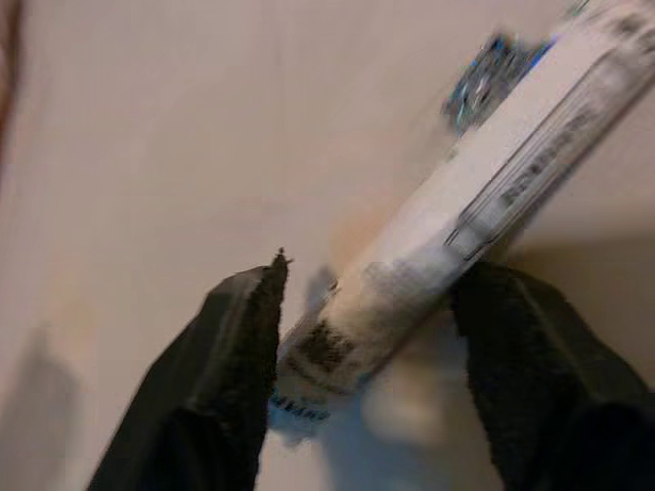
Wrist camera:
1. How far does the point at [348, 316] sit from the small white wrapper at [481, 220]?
About 3.5 cm apart.
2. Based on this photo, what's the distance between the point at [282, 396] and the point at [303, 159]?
Roughly 7.6 cm in a straight line.
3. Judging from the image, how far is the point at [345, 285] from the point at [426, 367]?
I get 2.8 cm.
